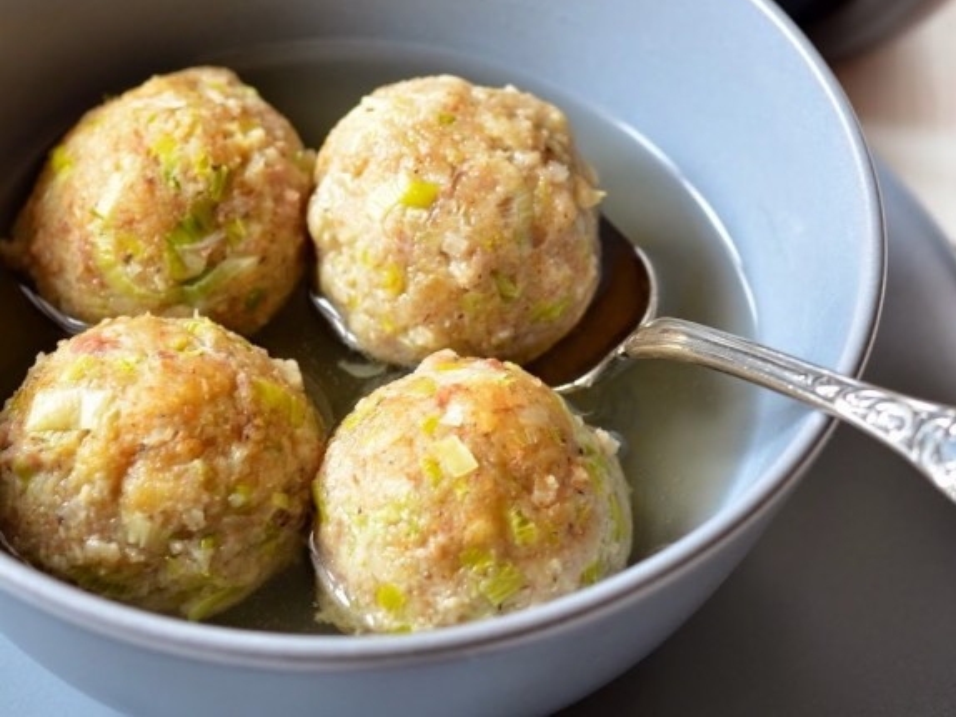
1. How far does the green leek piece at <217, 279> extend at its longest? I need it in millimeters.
14 millimeters
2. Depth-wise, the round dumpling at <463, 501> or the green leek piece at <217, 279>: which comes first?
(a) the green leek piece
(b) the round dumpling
(b) the round dumpling
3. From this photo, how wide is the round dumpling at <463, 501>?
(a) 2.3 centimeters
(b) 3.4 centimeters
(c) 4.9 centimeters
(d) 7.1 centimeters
(c) 4.9 centimeters
